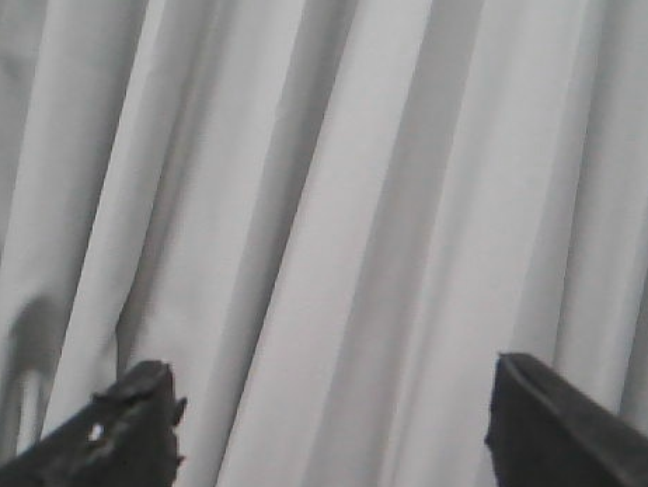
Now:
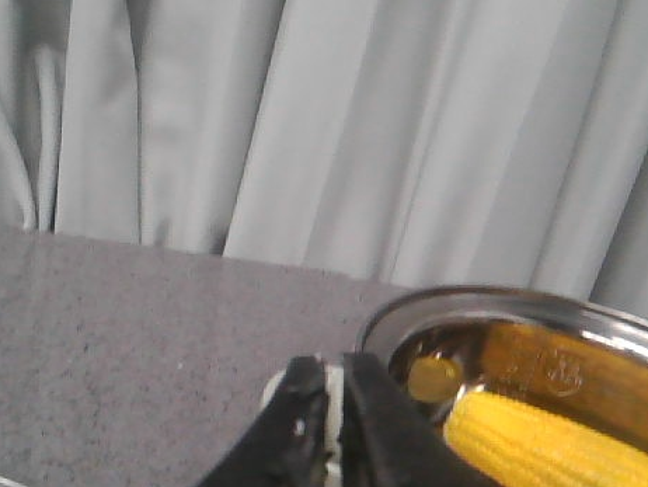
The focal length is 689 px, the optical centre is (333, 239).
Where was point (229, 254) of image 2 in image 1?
out of view
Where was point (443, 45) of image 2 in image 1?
[405, 366]
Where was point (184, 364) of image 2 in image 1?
out of view
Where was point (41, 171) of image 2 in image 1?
out of view
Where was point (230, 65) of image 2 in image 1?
[207, 387]
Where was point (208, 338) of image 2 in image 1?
out of view
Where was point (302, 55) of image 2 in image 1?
[274, 377]
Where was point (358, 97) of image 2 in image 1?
[327, 416]
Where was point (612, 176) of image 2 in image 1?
out of view
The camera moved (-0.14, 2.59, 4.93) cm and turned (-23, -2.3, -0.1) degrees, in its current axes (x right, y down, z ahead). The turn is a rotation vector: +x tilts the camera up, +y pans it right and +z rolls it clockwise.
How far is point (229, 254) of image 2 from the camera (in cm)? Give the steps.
In image 1: out of view, so can't triangulate
Estimated depth ≈ 69.8 cm
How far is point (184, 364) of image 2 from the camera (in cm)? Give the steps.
In image 1: out of view, so can't triangulate
Estimated depth ≈ 51.3 cm
